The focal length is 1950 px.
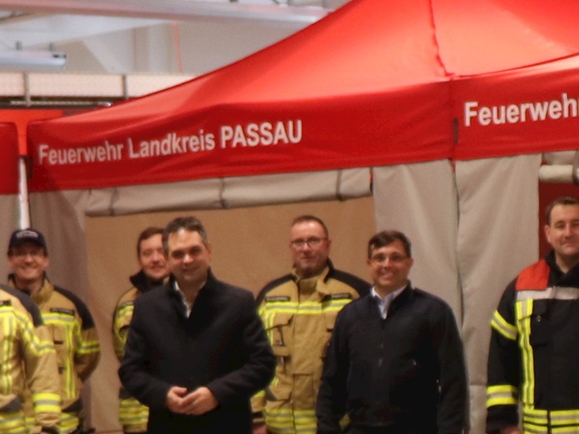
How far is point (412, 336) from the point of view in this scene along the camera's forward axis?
6.46 metres

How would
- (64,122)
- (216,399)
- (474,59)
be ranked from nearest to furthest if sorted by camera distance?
(216,399) < (474,59) < (64,122)

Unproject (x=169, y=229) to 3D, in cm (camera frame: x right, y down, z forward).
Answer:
(-39, 4, 660)

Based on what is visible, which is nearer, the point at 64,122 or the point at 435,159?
the point at 435,159

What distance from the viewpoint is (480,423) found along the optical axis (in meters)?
6.96

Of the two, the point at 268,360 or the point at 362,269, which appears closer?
the point at 268,360

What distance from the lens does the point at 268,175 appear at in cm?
766

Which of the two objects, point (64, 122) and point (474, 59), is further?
point (64, 122)

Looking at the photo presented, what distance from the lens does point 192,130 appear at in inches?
312

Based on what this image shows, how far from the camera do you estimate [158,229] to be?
821 centimetres

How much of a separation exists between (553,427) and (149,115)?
262cm

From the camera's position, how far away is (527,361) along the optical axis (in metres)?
6.41

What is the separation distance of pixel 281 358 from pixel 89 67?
63.9 ft

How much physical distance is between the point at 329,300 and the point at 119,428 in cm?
238

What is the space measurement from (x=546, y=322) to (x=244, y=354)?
982 millimetres

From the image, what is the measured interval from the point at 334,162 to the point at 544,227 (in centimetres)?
101

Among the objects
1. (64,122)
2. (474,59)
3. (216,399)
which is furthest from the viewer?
(64,122)

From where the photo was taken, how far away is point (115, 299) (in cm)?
920

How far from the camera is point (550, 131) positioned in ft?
21.7

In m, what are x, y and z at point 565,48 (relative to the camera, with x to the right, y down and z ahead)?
(1.08, -0.66, 7.59)

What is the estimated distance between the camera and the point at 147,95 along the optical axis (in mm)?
8762

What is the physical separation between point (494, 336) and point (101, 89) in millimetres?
13608

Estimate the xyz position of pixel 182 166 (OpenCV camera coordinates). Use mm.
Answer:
(-419, -203, 8003)
